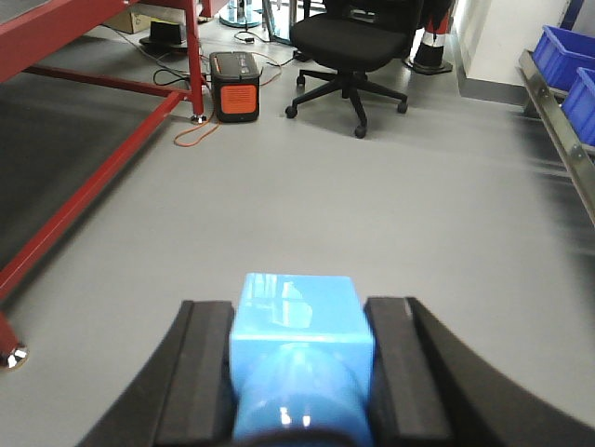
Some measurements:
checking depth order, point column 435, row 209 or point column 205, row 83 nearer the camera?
point column 435, row 209

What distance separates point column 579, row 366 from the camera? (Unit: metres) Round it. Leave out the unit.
1.4

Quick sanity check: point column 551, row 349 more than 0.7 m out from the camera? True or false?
True

